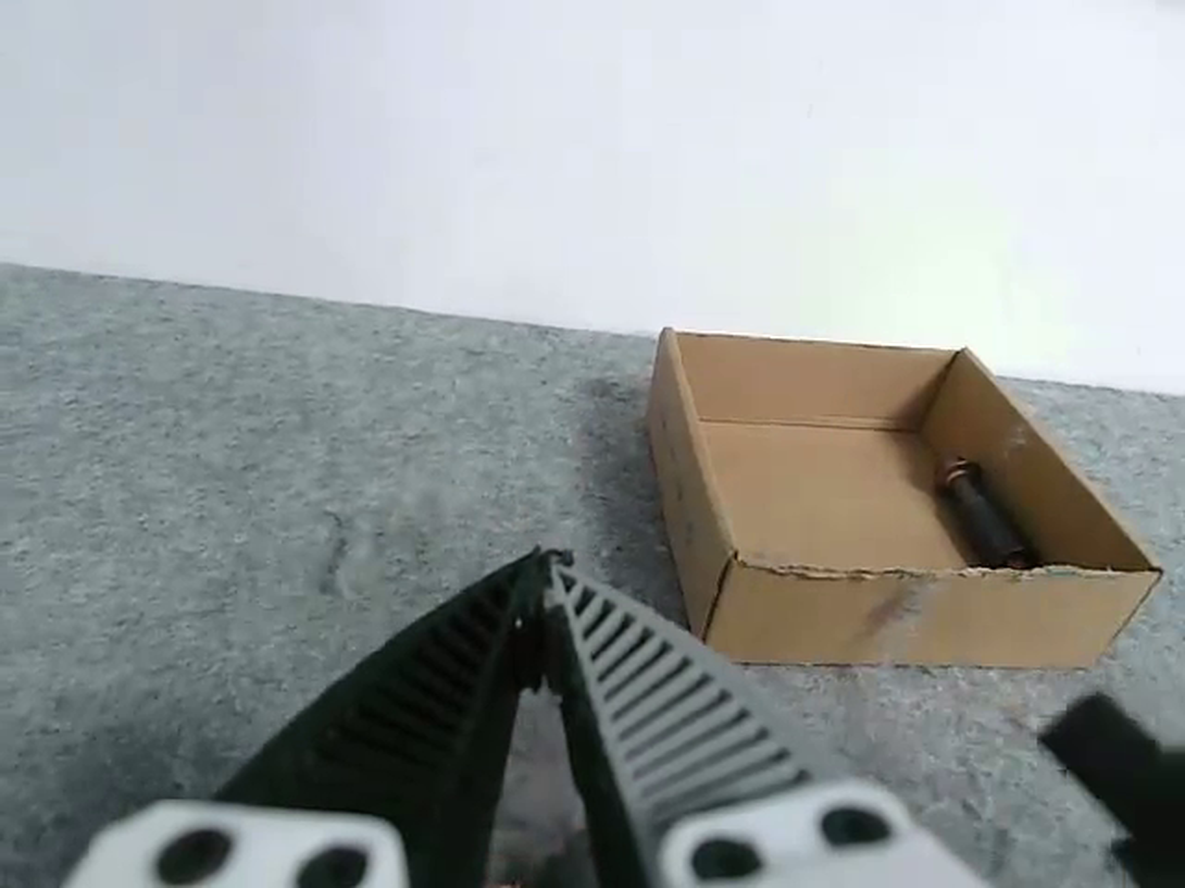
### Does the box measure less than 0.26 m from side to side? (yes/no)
Yes.

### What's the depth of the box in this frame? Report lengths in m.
0.273

